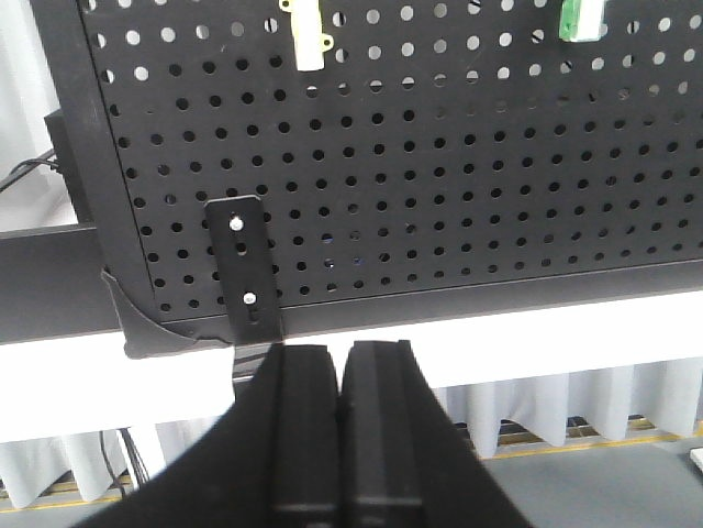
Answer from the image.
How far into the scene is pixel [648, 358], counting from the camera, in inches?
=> 12.8in.
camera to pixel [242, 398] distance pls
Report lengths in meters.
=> 0.088m.
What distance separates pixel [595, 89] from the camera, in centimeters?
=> 28.3cm.
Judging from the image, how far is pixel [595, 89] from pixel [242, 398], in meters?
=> 0.267m.
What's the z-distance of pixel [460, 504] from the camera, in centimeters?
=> 6.7cm.
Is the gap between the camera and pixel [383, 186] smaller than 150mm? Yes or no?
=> No.
